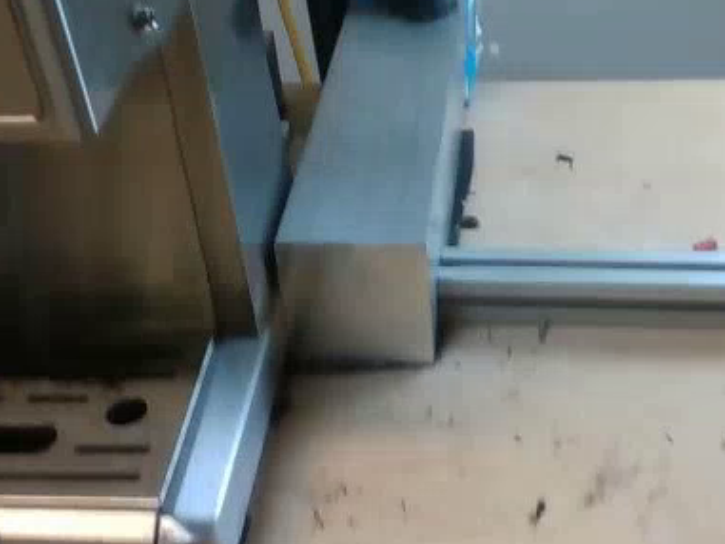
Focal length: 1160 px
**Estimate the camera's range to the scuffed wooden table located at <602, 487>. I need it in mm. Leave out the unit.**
544

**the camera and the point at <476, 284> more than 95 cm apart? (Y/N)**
N

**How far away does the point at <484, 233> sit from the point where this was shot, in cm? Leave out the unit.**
72.1

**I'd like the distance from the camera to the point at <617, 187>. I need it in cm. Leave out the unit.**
74.5

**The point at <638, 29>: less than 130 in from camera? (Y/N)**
Y

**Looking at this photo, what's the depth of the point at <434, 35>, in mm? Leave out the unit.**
762

